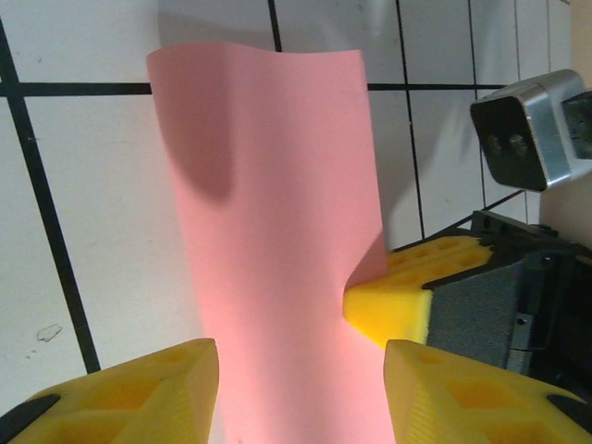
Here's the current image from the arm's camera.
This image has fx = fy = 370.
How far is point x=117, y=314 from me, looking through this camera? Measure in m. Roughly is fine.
0.12 m
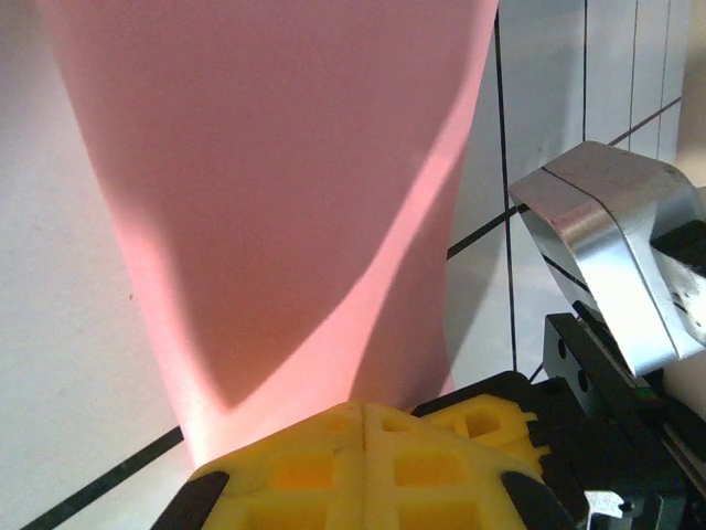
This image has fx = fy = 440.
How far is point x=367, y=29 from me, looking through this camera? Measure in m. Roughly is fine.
0.12 m
